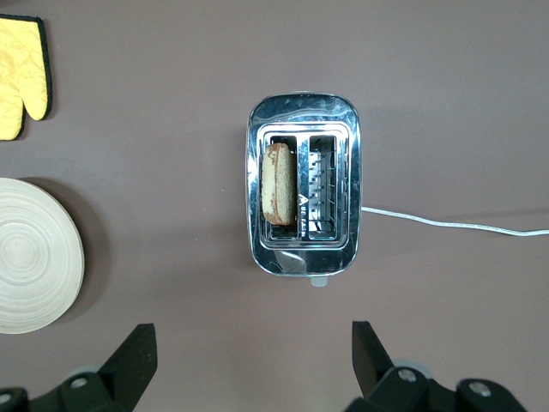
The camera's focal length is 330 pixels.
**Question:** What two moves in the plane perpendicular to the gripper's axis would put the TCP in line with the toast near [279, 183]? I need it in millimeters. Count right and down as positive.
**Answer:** 17, -60

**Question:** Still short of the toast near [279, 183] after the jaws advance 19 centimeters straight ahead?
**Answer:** yes

